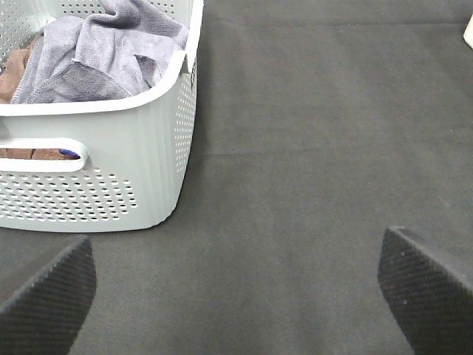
(1) how much do we shift the wrist sideways to center the fingers on the basket at 134,148
Solution: 7.7 centimetres to the left
(2) how much do we shift the wrist sideways to center the fingers on the grey-lavender towel at 111,52
Solution: 15.8 centimetres to the left
(3) The grey-lavender towel at 111,52: how far in front of the fingers, along the direction the hand points?
Solution: 41.1 centimetres
(4) Determine if the end effector, advanced 10 centimetres along its pointing direction, would still be short of the basket at 134,148. True or false?
Solution: true
